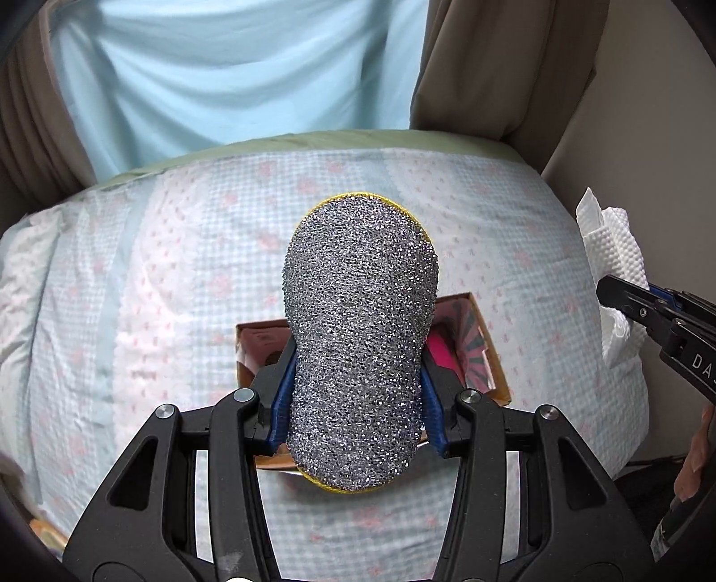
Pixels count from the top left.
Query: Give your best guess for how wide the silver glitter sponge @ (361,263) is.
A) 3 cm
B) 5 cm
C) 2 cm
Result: B
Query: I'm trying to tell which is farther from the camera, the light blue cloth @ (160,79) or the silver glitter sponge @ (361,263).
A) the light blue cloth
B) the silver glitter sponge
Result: A
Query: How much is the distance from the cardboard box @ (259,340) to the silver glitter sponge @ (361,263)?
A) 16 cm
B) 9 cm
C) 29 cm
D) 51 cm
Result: C
